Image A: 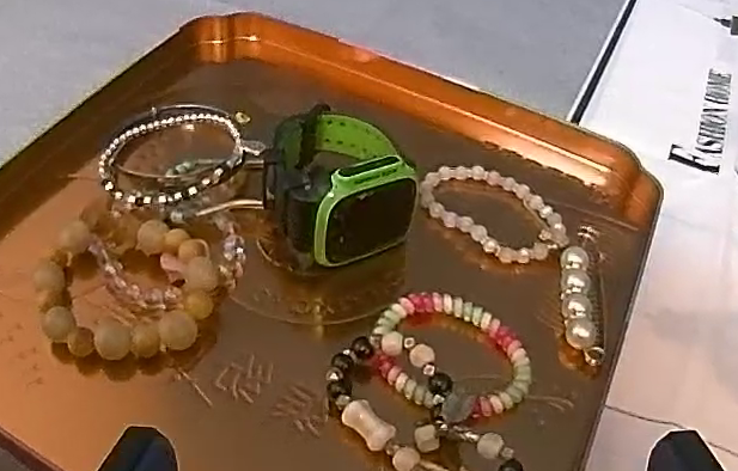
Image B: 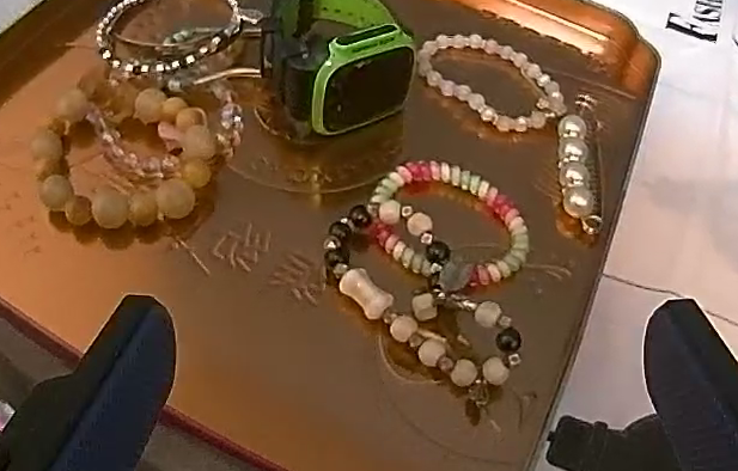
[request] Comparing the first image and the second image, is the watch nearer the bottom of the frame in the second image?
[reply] No
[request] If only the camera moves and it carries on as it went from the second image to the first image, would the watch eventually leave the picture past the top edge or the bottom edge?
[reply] The bottom edge
